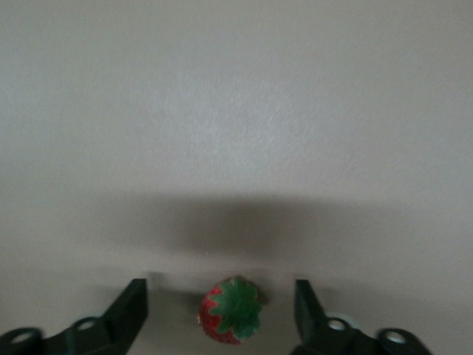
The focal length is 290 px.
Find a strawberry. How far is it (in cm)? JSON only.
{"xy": [230, 308], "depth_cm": 14.0}
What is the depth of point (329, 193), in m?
0.159
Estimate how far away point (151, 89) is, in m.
0.160
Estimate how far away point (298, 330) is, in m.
0.140
